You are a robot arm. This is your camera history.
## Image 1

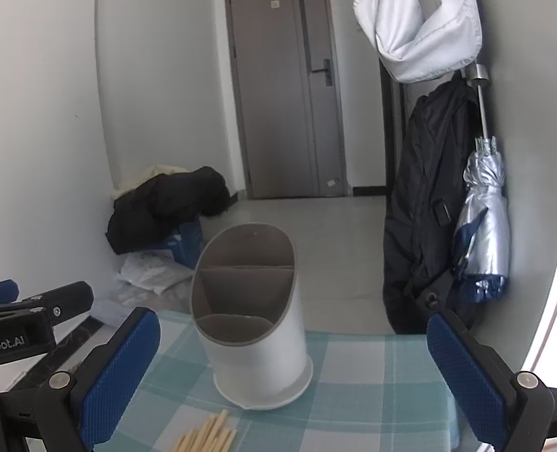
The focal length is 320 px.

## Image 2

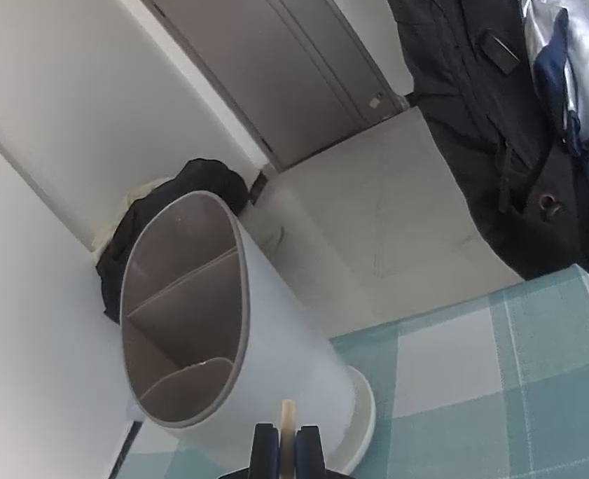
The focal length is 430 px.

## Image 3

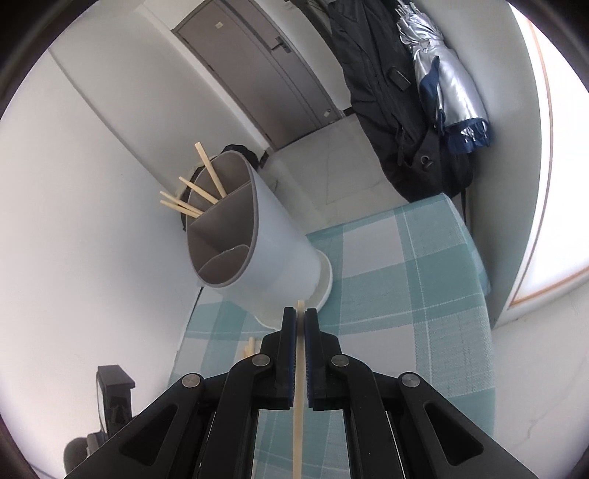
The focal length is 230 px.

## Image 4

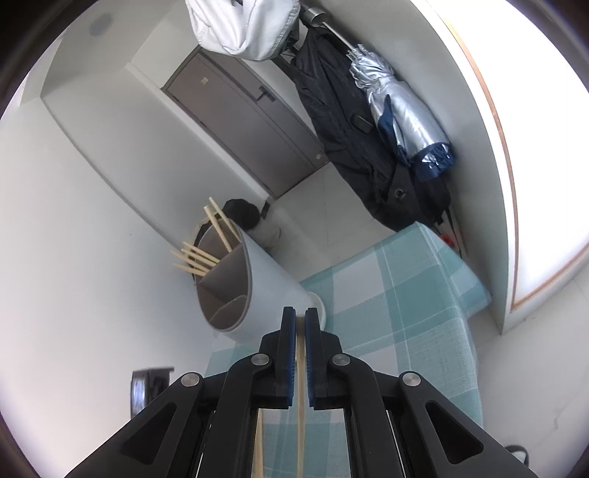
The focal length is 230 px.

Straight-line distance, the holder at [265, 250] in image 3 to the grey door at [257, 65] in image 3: 238.9 cm.
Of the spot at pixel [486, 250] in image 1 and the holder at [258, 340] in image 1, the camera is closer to the holder at [258, 340] in image 1.
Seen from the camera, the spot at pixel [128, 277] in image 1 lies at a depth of 125.0 cm.
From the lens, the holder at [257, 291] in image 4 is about 22.4 cm away.
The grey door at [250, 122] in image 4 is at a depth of 205.3 cm.
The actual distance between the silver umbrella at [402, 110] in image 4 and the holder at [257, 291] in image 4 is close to 28.6 cm.
